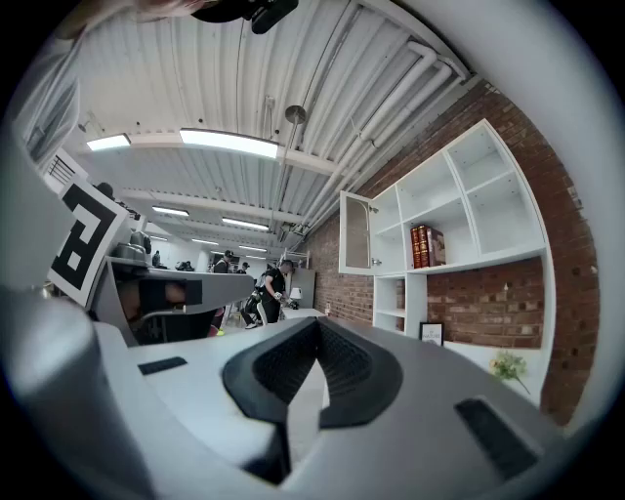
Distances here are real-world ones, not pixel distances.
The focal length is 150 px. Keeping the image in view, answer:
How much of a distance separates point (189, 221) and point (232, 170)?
3077 mm

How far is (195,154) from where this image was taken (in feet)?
5.926

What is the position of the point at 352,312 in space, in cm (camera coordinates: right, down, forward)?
(45.9, 82.1, 172.7)

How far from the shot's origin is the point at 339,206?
2.585 meters

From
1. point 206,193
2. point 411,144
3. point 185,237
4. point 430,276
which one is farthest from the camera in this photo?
point 185,237

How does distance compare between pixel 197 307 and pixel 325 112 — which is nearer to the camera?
pixel 197 307

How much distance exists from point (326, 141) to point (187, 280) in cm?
212.9

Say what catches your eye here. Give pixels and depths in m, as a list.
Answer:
- cabinet door (356, 231): 1.065 m

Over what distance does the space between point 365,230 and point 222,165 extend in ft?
8.510

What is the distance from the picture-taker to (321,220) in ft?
10.643

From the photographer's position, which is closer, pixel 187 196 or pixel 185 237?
pixel 187 196

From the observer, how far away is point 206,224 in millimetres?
4000

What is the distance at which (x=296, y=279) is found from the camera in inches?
113.07

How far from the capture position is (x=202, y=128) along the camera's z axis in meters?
1.369

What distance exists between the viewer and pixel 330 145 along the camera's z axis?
170.8 cm

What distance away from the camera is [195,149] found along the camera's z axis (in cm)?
171.0

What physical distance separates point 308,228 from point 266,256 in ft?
6.613

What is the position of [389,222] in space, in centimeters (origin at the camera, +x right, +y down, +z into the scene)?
(64.2, -22.0, 119.6)
